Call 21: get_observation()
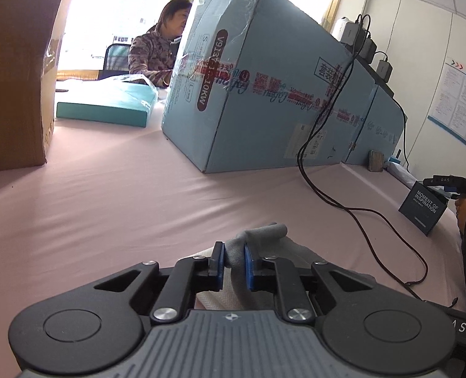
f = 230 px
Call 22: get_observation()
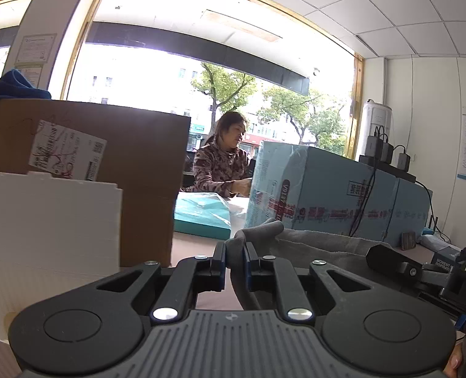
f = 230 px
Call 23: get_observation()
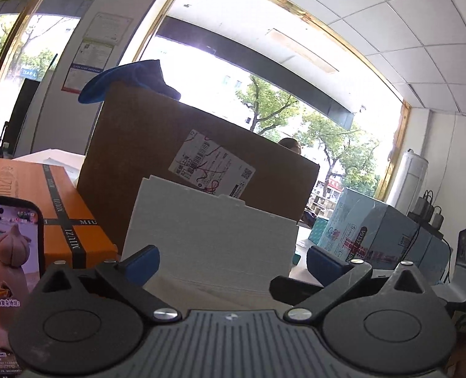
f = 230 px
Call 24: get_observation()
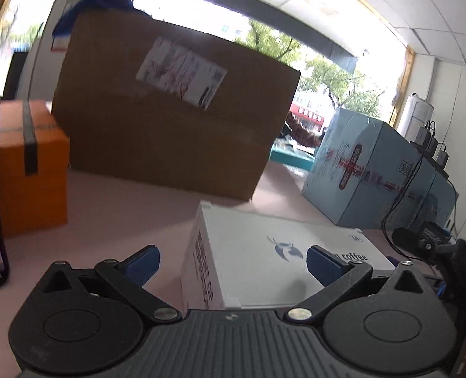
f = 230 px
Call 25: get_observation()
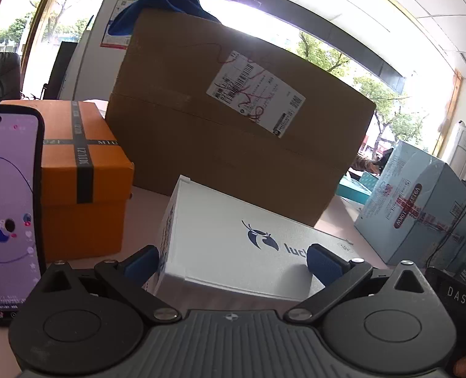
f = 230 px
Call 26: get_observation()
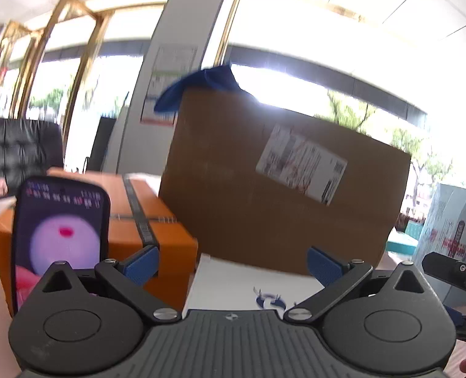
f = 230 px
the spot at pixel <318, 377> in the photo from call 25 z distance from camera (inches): 1.4
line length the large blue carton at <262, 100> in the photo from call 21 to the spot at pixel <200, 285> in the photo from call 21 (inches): 11.3
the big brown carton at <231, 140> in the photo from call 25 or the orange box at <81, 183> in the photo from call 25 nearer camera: orange box
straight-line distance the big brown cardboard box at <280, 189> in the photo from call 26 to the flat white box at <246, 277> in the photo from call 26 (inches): 5.9
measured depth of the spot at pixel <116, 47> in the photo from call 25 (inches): 48.5
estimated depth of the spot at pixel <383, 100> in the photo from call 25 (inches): 131.9
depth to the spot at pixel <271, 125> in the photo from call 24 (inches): 16.3
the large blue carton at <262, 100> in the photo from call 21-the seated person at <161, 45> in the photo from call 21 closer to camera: large blue carton
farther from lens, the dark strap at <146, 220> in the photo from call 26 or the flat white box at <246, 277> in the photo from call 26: flat white box
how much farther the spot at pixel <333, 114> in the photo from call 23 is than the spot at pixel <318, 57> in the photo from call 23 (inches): 49.2
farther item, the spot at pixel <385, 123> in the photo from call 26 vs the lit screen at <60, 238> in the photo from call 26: spot at pixel <385, 123> in the photo from call 26
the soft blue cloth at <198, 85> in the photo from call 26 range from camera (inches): 13.2
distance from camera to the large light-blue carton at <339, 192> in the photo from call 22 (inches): 20.0
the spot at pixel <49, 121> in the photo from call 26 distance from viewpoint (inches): 56.2
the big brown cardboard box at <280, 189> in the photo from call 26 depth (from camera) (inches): 13.8
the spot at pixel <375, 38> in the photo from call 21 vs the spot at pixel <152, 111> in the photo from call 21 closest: spot at pixel <152, 111> in the photo from call 21
